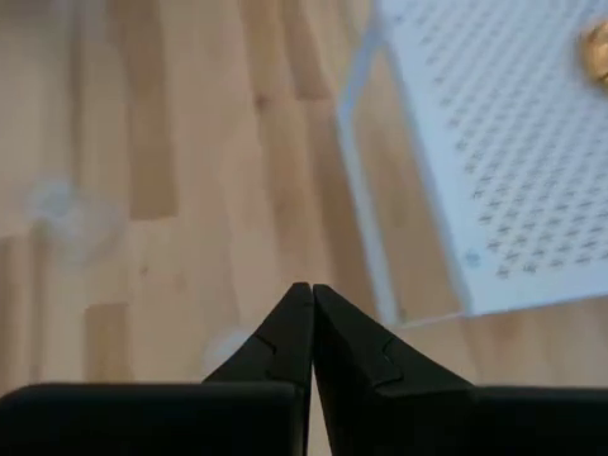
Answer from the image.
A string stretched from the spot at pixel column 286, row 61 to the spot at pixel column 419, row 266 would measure 264 mm.
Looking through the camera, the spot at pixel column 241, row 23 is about 470 mm away.
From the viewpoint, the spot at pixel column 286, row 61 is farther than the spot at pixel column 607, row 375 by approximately 75 mm.
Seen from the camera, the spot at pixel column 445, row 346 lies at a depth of 375 mm.
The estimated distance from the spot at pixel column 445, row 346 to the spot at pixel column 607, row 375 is 148 mm.
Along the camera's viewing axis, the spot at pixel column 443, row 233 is 244 mm out.
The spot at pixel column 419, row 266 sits 397 mm from the camera.
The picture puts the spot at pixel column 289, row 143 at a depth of 425 mm.
